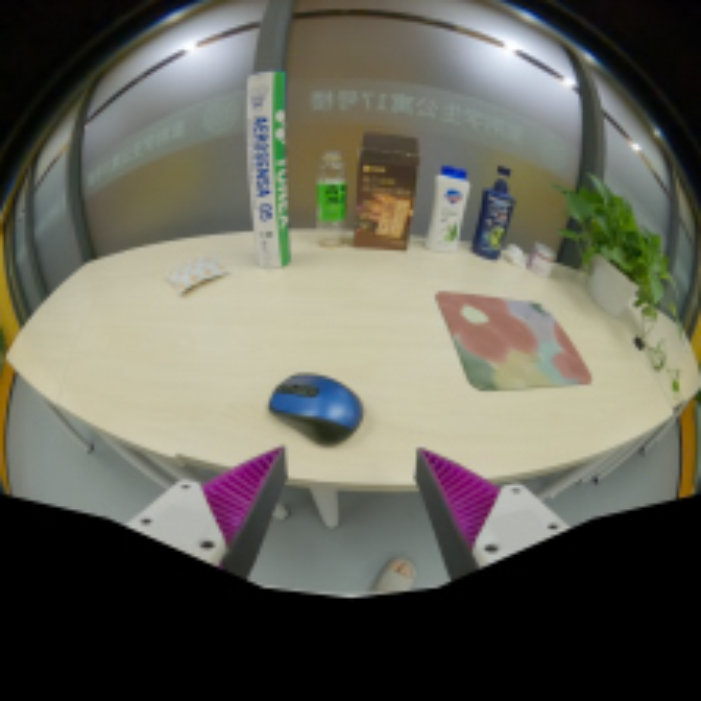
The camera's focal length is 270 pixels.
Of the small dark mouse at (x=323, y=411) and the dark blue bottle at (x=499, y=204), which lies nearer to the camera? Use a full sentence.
Between the small dark mouse at (x=323, y=411) and the dark blue bottle at (x=499, y=204), the one closer to the camera is the small dark mouse.
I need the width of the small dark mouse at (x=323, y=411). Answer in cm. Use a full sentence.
Measured across, the small dark mouse at (x=323, y=411) comes to 5.5 centimeters.
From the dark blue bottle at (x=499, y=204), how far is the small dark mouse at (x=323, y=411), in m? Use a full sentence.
From the dark blue bottle at (x=499, y=204) to the small dark mouse at (x=323, y=411) it is 0.571 meters.
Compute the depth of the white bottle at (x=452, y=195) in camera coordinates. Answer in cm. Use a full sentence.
From where the picture was taken, the white bottle at (x=452, y=195) is about 47.8 centimeters away.
